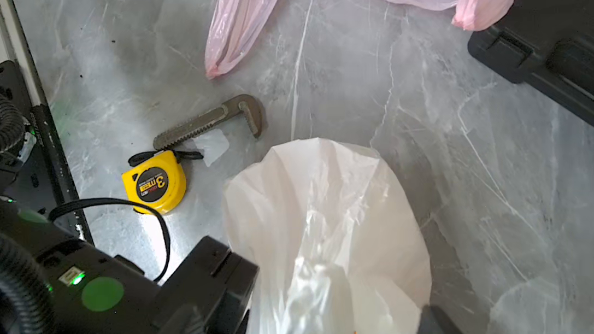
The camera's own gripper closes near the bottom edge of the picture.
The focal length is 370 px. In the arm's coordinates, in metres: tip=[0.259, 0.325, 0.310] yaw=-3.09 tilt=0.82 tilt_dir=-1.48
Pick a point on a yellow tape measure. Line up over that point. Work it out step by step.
Yellow tape measure: at (155, 187)
Going straight down, the gripper lands at: (321, 278)
Offset right in the picture ≈ -0.173 m
Offset up in the picture ≈ 0.082 m
Picture right, in the arm's axes = (cos(yaw), sin(yaw)) = (cos(-3.09), sin(-3.09)) = (-0.999, -0.052)
Picture up, in the arm's axes = (-sin(yaw), cos(yaw)) = (0.052, -0.999)
Move = offset right × picture right + offset up × picture up = -0.173 × (-0.999, -0.052) + 0.082 × (0.052, -0.999) = (0.177, -0.073) m
New position = tip + move = (0.259, 0.325) + (0.177, -0.073) = (0.436, 0.252) m
Length of the move = √(0.177² + (-0.073)²) = 0.191 m
Lined up to begin with (within 0.02 m)? 0.191 ≥ 0.02, so no
